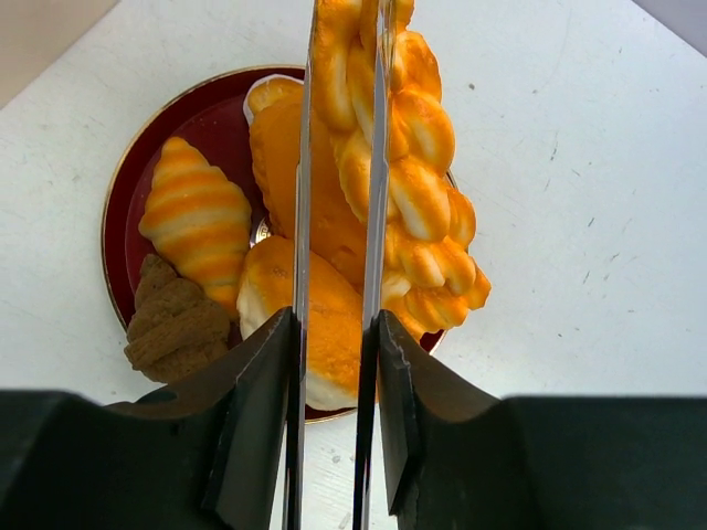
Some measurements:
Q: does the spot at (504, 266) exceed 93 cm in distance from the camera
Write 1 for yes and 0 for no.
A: 0
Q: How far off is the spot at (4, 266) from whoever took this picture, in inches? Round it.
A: About 13 in from the camera.
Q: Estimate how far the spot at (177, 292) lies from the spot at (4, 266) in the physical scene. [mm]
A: My estimate is 150 mm.
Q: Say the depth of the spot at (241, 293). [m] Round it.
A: Maybe 0.31 m.
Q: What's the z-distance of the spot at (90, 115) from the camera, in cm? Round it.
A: Roughly 36 cm from the viewpoint.
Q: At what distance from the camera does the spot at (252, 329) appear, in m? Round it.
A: Close to 0.30 m.
